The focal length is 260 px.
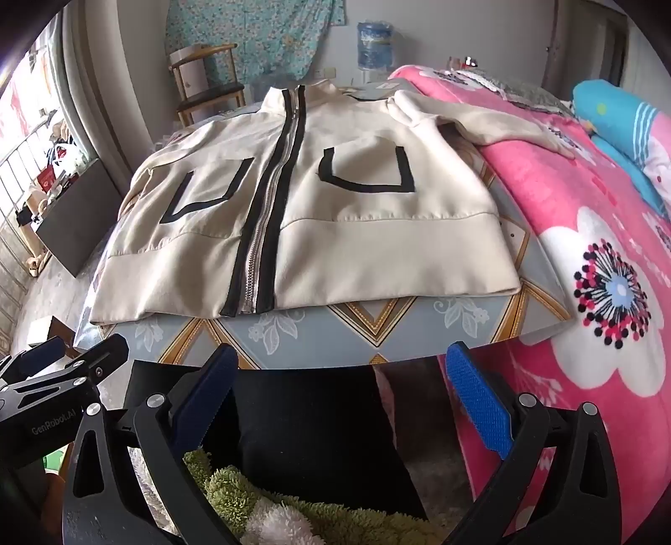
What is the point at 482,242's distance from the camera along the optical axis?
0.735 ft

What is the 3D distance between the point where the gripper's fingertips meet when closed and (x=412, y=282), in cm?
10.3

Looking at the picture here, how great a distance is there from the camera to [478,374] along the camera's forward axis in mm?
80

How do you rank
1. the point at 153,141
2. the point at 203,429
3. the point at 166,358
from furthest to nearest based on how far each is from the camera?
the point at 153,141
the point at 166,358
the point at 203,429

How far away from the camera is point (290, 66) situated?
4.714 feet

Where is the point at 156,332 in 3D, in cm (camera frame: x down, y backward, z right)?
(5.6, -20.0, -18.4)

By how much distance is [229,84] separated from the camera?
116.9cm

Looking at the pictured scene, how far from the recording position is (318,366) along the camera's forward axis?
0.184m

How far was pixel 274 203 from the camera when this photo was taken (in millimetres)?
276

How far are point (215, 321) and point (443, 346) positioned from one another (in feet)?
0.642

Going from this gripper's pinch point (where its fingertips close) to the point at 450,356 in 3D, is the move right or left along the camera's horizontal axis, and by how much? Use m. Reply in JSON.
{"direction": "right", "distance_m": 0.047}

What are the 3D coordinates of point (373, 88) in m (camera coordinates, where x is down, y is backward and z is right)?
(-0.514, -0.567, 0.081)

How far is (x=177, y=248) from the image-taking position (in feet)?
0.747

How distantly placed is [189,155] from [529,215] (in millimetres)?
556

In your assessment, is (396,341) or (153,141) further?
(153,141)

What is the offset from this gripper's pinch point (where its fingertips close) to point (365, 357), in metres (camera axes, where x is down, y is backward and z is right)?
(0.026, -0.059, 0.016)

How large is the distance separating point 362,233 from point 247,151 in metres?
0.260

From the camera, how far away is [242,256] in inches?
9.23

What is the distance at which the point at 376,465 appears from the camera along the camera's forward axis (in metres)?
0.197

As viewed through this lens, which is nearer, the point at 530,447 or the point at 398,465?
the point at 530,447

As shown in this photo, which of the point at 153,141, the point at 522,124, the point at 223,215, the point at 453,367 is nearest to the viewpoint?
the point at 453,367

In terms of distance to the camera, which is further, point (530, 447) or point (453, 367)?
point (453, 367)

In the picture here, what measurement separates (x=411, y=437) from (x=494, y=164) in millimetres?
645

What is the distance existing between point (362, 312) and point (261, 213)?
15.7cm

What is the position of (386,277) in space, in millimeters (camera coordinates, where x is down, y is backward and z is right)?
(2, -215, 37)

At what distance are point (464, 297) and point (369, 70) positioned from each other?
192.6cm

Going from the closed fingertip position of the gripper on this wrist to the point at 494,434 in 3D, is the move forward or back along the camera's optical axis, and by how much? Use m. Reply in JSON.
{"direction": "back", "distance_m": 0.069}
